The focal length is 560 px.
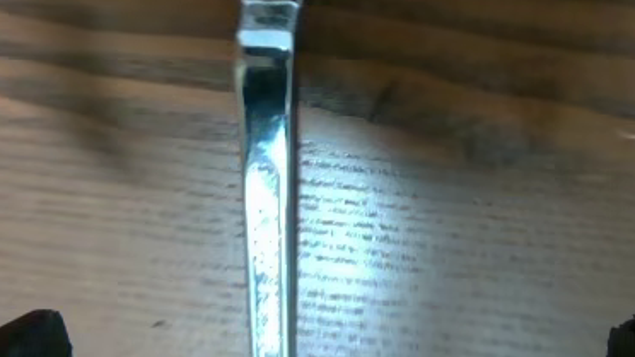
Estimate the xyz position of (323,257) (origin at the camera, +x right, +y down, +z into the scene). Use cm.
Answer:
(0.2, 1.9, 13.3)

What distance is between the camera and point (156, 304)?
0.14 metres

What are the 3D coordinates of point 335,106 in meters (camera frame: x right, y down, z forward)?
(0.004, -0.015, 0.119)

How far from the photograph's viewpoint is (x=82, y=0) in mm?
115

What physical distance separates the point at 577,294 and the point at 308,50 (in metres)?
0.09

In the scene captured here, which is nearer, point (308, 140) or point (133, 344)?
point (308, 140)

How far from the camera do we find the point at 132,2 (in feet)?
0.37

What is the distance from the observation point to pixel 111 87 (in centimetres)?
12.1

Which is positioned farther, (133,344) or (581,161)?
(133,344)

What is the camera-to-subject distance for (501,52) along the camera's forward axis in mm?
111

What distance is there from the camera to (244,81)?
0.11 meters

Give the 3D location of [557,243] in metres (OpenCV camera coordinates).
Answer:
(0.056, 0.015, 0.127)

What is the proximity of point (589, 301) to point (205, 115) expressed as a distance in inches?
3.96

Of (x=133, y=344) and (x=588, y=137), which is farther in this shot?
(x=133, y=344)

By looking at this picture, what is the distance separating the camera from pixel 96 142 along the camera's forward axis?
0.416 feet

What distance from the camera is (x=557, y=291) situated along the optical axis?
13.2 centimetres

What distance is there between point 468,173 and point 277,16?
2.11 inches

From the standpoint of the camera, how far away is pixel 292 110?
12.0 centimetres

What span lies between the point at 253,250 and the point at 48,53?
0.06 m

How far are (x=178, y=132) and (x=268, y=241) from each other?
3.2 centimetres

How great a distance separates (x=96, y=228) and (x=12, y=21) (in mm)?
50
